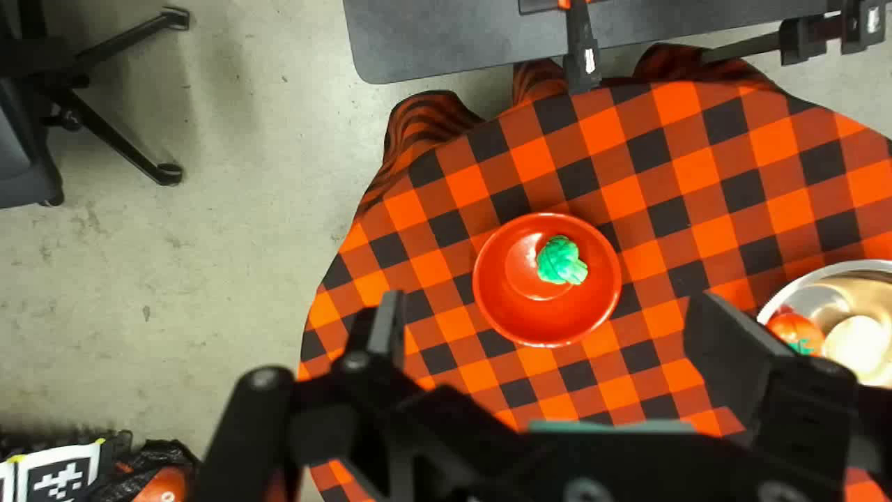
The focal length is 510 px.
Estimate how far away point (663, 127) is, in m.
0.57
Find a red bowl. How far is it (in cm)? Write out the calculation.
Position in the image: (537, 323)
Opposite edges: (486, 319), (607, 238)
Apparent span = sqrt((607 - 486)^2 + (319 - 238)^2) = 146 px
Actual span ≈ 16.9 cm
Depth = focal length * actual span / apparent span = 510 * 16.9 / 146 = 59.0 cm
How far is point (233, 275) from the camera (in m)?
1.70
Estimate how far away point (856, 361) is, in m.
0.58
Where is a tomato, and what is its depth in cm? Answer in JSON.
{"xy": [793, 330], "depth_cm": 57.4}
